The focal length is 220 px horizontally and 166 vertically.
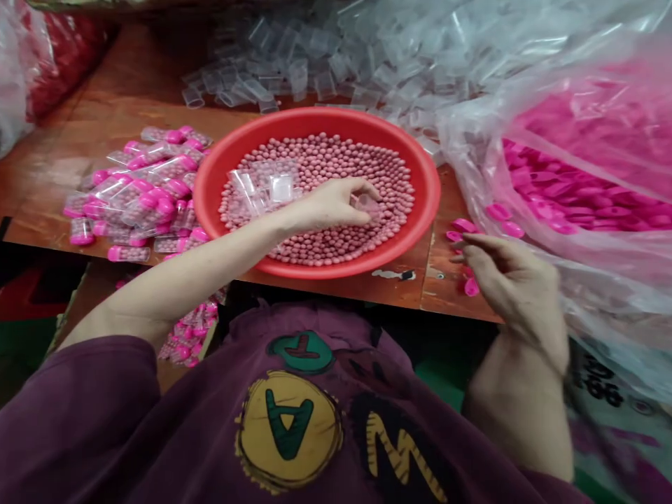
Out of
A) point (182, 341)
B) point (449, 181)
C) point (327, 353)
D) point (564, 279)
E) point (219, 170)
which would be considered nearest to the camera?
point (327, 353)

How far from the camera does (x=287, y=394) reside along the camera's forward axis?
0.191m

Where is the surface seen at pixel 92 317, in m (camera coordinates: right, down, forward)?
(-0.234, 0.084, 0.177)

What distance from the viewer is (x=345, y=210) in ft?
0.813

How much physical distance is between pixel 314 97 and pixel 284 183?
1.035 feet

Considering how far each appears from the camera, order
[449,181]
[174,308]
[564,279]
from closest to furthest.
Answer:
[174,308] < [564,279] < [449,181]

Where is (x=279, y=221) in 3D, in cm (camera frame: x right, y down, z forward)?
(-5.9, -4.1, 21.9)

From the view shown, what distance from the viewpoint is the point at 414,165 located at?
1.080 feet

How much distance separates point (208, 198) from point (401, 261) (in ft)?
1.121

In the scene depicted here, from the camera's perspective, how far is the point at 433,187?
0.316 m

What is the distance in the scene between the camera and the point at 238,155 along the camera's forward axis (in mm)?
318

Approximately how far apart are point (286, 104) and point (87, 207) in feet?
1.521

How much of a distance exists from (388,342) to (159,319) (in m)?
0.377

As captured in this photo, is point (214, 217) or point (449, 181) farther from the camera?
point (449, 181)

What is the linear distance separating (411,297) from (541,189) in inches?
12.46

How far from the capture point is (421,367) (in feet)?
2.306

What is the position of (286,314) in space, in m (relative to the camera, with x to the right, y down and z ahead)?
(-0.090, 0.147, 0.385)

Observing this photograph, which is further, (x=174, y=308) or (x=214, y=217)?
(x=214, y=217)

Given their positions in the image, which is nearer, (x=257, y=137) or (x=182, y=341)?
(x=257, y=137)

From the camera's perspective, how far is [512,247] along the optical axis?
26.4 cm

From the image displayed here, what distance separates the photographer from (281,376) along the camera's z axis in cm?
20.5

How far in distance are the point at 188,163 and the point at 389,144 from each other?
1.093 feet

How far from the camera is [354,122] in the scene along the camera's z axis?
0.323 metres
